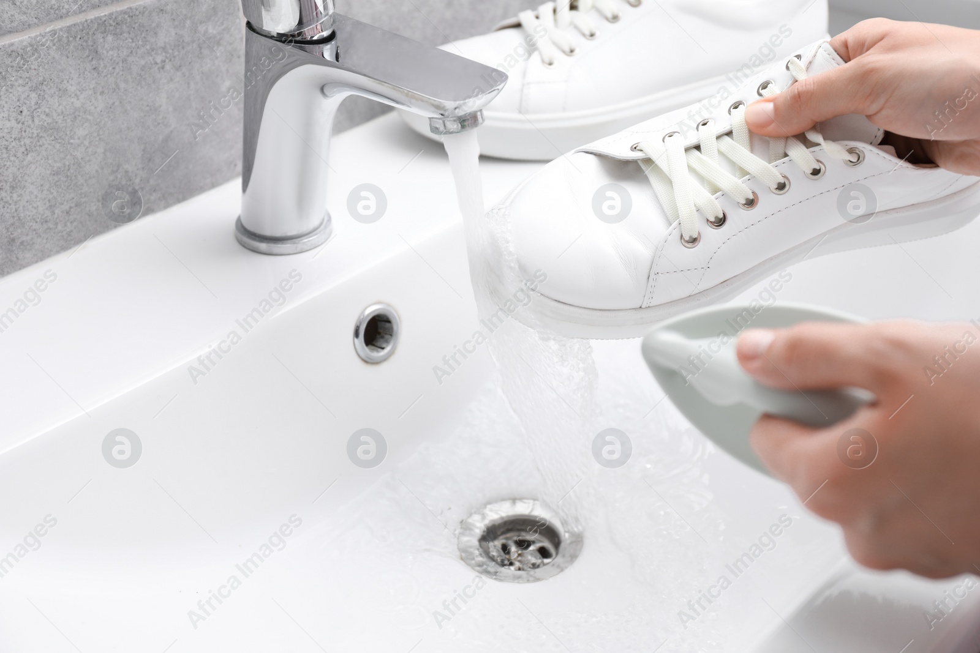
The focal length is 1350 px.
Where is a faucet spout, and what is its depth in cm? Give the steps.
Position in the image: (312, 109)
Edges: (235, 225), (431, 47)
Apparent size = sqrt((431 - 235)^2 + (225 - 47)^2) = 265 px
Real size ≈ 12.3 cm
Distance from the camera = focal length * real size / apparent size = 1350 * 12.3 / 265 = 62.7 cm
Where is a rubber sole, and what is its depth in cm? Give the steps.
Position in the image: (569, 125)
Edges: (414, 128), (716, 90)
Apparent size = sqrt((716 - 414)^2 + (128 - 90)^2) = 304 px
Real size ≈ 17.3 cm
Distance from the camera = focal length * real size / apparent size = 1350 * 17.3 / 304 = 76.8 cm
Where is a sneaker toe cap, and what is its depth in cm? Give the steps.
Position in the image: (587, 231)
Edges: (542, 168), (640, 305)
Apparent size = sqrt((640 - 542)^2 + (305 - 168)^2) = 168 px
Real size ≈ 7.8 cm
Distance from the camera = focal length * real size / apparent size = 1350 * 7.8 / 168 = 62.7 cm
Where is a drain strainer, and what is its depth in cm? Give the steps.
Position in the image: (517, 541)
Edges: (459, 538), (581, 546)
Apparent size = sqrt((581 - 459)^2 + (546 - 538)^2) = 122 px
Real size ≈ 6.4 cm
Distance from the camera = focal length * real size / apparent size = 1350 * 6.4 / 122 = 70.8 cm
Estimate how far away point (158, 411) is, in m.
0.619
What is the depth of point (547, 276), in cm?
61.1
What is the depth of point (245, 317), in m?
0.651
